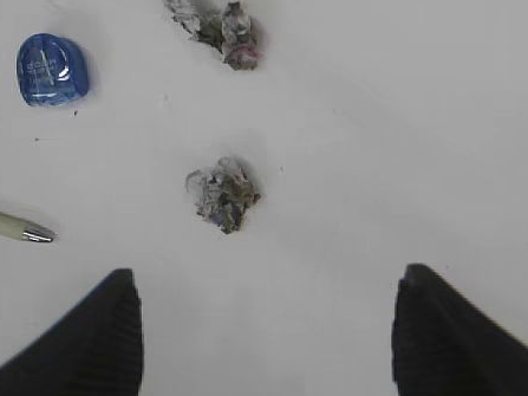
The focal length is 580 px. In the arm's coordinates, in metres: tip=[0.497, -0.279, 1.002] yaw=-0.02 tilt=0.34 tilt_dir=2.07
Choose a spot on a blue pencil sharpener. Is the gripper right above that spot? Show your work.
Blue pencil sharpener: pixel (52, 72)
Where the gripper would land: (321, 158)
Offset right in the image ≈ -0.154 m
Offset up in the image ≈ 0.049 m
Image right, in the arm's axes = (cos(yaw), sin(yaw)) = (cos(-0.02), sin(-0.02)) = (1.000, -0.020)
Image up, in the arm's axes = (-sin(yaw), cos(yaw)) = (0.020, 1.000)
Move = offset right * image right + offset up * image up = -0.154 * (1.000, -0.020) + 0.049 * (0.020, 1.000) = (-0.153, 0.052) m
Target = tip + move = (0.497, -0.279) + (-0.153, 0.052) = (0.344, -0.227) m
Length of the move = sqrt((-0.153)^2 + 0.052^2) = 0.162 m
Lined up (within 0.02 m)? 0.162 >= 0.02, so no
